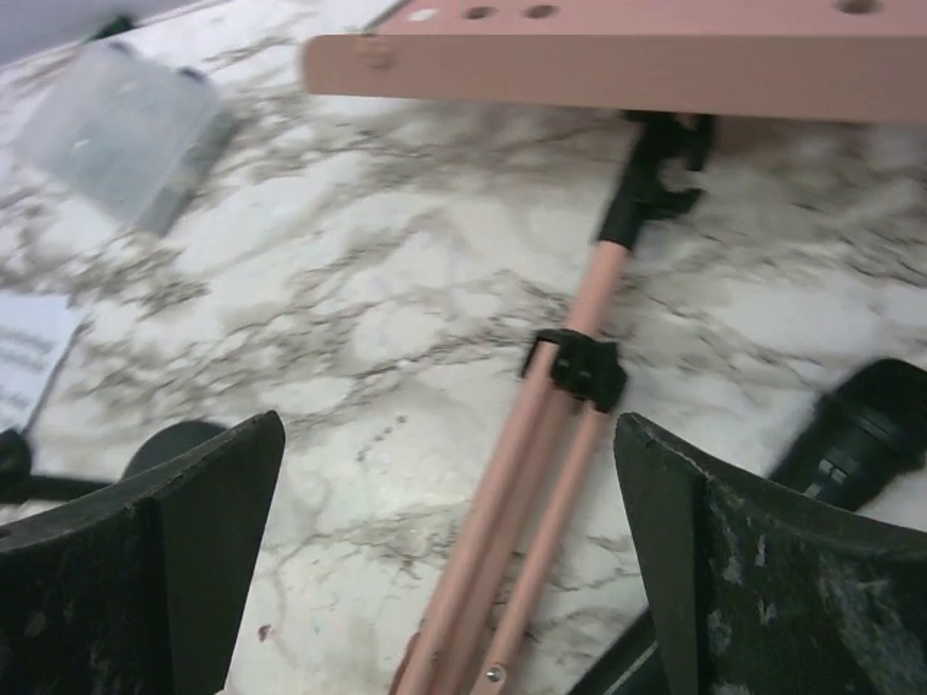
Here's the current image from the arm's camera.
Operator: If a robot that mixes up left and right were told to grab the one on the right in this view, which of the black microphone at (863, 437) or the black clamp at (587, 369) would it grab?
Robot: the black clamp
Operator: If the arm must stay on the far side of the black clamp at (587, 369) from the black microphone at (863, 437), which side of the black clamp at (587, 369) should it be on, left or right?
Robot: left
